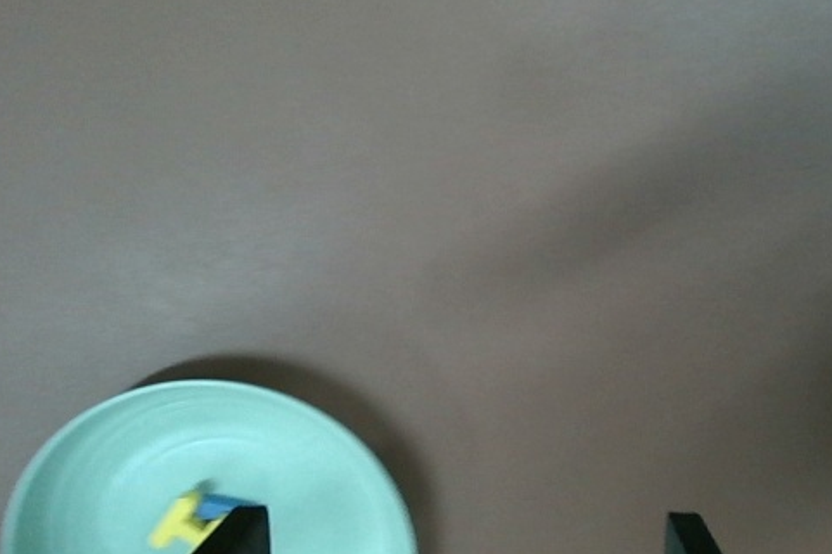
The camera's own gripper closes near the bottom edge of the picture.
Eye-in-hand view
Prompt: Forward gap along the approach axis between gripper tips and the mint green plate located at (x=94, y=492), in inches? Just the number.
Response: 6.8

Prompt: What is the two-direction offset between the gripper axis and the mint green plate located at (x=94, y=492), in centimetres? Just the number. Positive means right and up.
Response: (-20.4, -5.6)

